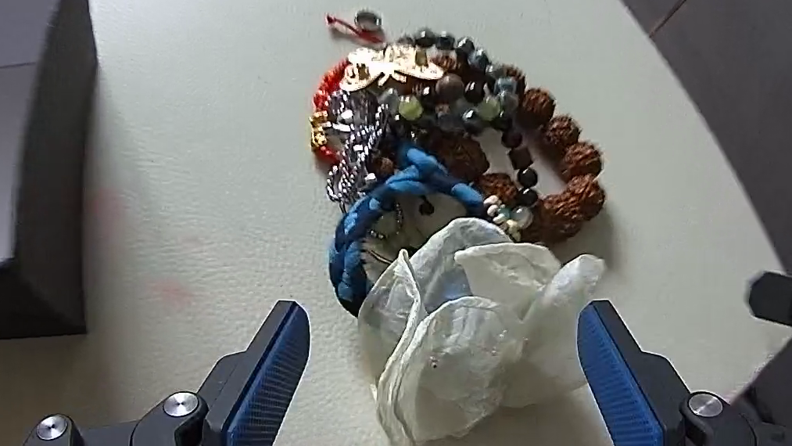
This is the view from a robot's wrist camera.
Input: Report the depth value at the white plastic bag at (x=468, y=323). (Unit: centimetres)
Output: 12.0
Input: Does the white plastic bag at (x=468, y=323) have a width larger than 4.5 cm? (Y/N)
Output: Y
